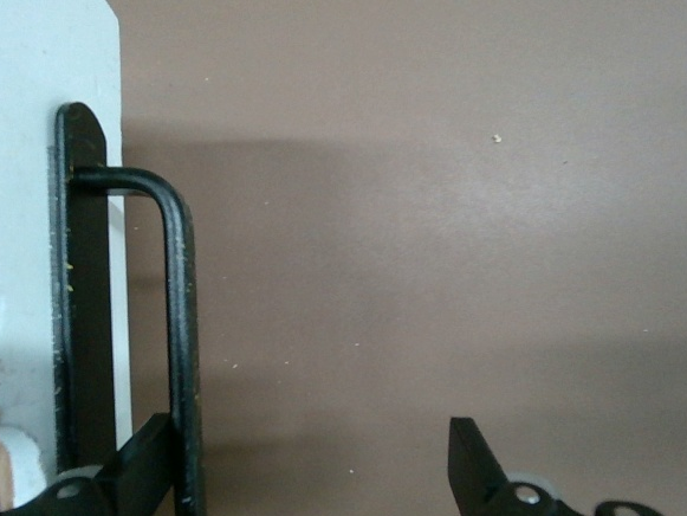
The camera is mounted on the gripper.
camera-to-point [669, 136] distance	32 centimeters
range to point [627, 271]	31 centimeters
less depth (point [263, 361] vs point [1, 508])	Point [1, 508]
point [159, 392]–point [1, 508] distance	18 centimeters
